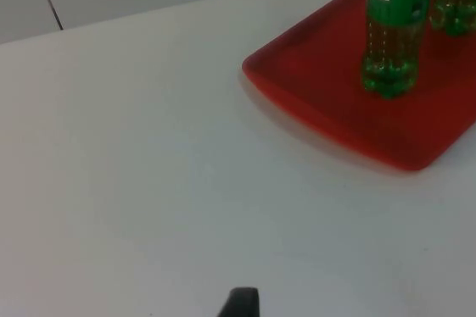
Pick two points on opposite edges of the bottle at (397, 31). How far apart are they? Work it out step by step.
Physical size ≈ 5.4 cm
Edges: (366, 29), (421, 33)
Apparent size = √((421 - 366)² + (33 - 29)²) = 55 px
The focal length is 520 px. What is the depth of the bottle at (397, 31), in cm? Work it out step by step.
Distance from the camera = focal length · physical size / apparent size = 520 · 5.4 / 55 = 51.1 cm
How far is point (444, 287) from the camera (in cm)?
43.1
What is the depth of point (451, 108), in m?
0.562
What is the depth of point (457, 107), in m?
0.564
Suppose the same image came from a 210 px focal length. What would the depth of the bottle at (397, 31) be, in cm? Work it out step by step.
Distance from the camera = focal length · physical size / apparent size = 210 · 5.4 / 55 = 20.6 cm
